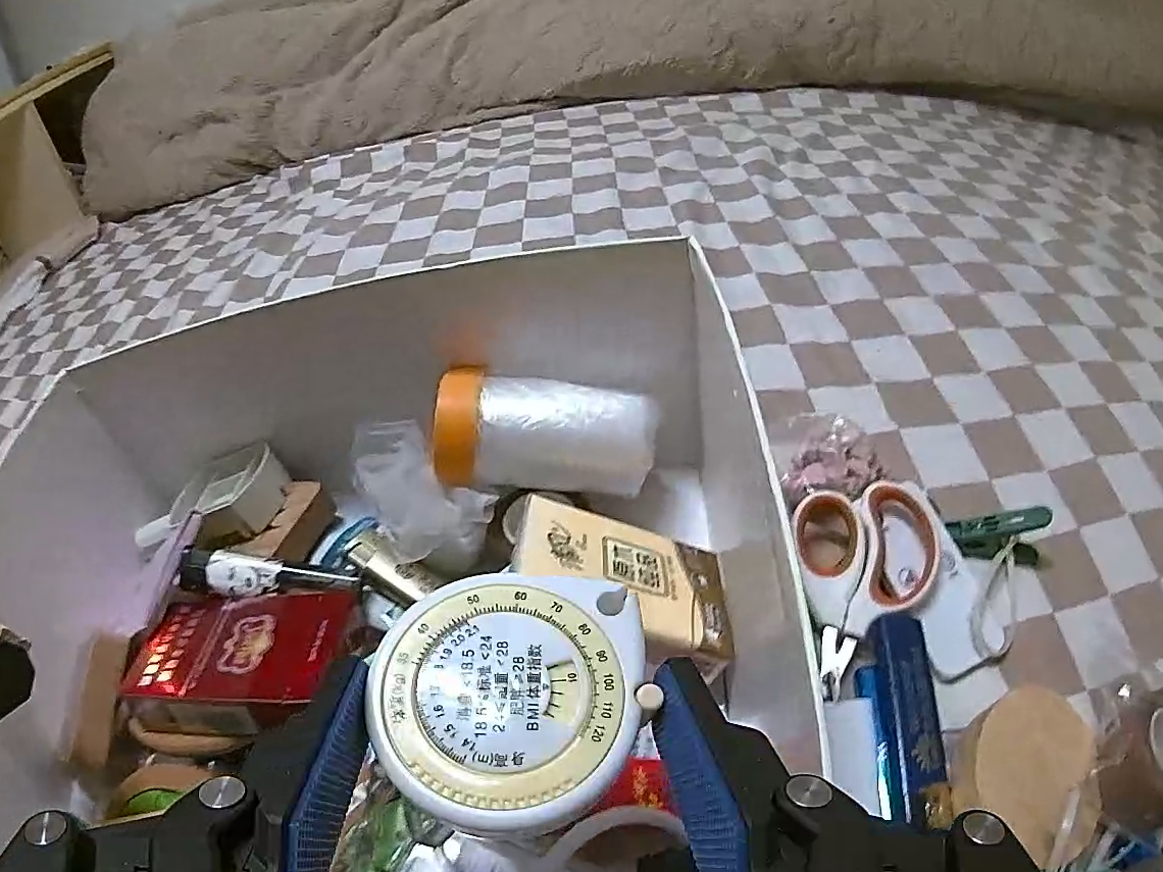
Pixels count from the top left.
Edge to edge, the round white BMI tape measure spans 4.9 cm.
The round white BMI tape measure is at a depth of 10.9 cm.
